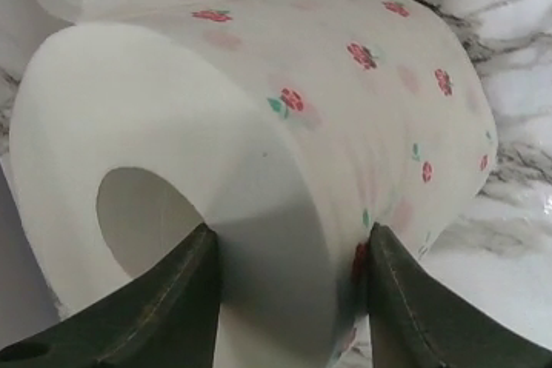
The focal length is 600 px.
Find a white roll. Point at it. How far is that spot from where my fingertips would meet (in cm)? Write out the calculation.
Where the fingertips would meet: pixel (295, 239), depth ~ 14.9 cm
White roll: pixel (291, 116), depth ~ 12.2 cm
Ahead = object depth - fingertip depth = 12.2 - 14.9 = -2.7 cm
Right of the fingertips ~ 0.0 cm
Down from the fingertips ~ -2.8 cm
Distance = sqrt(ahead**2 + right**2 + down**2) = sqrt((-2.7)**2 + 0.0**2 + (-2.8)**2) = 3.9 cm
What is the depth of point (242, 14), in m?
0.14
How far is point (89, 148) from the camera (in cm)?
14.8
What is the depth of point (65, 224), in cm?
16.4
